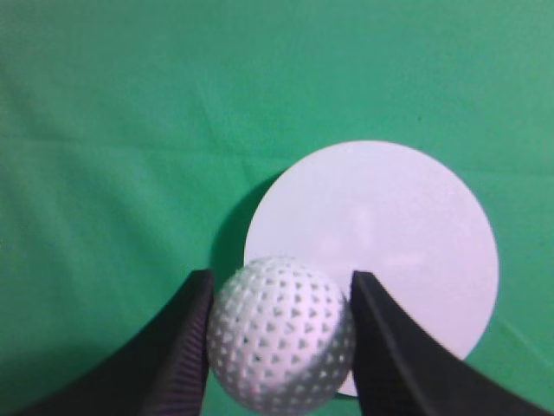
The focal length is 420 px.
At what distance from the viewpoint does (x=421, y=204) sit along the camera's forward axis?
210 millimetres

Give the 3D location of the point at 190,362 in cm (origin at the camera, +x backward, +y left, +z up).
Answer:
(-8.6, 1.7, -3.4)

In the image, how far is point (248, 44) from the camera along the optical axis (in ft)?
0.802

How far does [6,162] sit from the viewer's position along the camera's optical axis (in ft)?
0.840

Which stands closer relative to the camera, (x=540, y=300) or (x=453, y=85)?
(x=540, y=300)

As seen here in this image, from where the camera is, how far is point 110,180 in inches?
9.63

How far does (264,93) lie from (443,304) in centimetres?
14.3

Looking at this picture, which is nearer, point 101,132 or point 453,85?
point 453,85

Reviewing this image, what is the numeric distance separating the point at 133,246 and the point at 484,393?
0.203m

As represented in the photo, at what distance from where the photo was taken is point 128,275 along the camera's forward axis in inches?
9.24

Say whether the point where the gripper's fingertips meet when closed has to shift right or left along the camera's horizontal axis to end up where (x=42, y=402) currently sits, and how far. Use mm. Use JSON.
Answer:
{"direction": "left", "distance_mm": 36}

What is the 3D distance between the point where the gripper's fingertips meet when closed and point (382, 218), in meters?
0.105

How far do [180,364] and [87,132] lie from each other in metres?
0.209

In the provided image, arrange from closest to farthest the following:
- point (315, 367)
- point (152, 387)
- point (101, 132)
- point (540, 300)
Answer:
1. point (152, 387)
2. point (315, 367)
3. point (540, 300)
4. point (101, 132)

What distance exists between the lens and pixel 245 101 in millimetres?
240

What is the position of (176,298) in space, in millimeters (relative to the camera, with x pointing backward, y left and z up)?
(-100, 24, -25)

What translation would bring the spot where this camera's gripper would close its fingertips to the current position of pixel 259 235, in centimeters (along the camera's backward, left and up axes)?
(-9.1, 1.1, 1.1)

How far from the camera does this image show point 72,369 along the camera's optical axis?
0.762 ft

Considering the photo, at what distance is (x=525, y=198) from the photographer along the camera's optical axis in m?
0.209

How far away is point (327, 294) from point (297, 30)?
179 millimetres

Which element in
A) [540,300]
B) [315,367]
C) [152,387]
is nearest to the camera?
[152,387]

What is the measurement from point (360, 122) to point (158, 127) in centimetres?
11.4

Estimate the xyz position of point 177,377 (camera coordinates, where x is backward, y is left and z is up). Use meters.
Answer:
(-0.075, 0.017, -0.032)

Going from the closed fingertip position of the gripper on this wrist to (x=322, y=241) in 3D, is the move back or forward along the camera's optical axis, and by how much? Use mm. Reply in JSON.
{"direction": "forward", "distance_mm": 91}

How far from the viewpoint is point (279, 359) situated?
0.094 m

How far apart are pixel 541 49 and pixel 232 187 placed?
0.174m

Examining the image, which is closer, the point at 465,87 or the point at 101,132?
the point at 465,87
